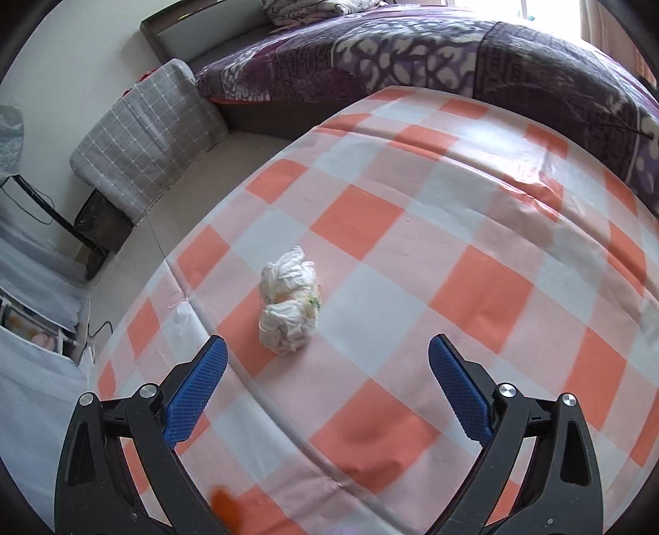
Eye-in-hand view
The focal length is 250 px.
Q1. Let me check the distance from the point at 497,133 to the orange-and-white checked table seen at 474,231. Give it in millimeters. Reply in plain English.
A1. Roughly 145mm in a straight line.

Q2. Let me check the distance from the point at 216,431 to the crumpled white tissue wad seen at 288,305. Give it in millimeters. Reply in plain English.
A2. Roughly 118mm in a straight line.

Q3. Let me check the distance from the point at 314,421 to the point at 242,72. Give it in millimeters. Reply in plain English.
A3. Roughly 900mm in a straight line.

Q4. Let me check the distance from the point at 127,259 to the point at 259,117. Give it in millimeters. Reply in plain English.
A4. Roughly 815mm in a straight line.

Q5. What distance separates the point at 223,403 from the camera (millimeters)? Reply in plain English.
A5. The camera is 158mm from the point at 223,403.

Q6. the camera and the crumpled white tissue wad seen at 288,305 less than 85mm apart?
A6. no

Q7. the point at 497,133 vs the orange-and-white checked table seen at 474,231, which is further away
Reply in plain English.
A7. The point at 497,133, by depth.

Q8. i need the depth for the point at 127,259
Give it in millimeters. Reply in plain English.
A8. About 854mm from the camera.

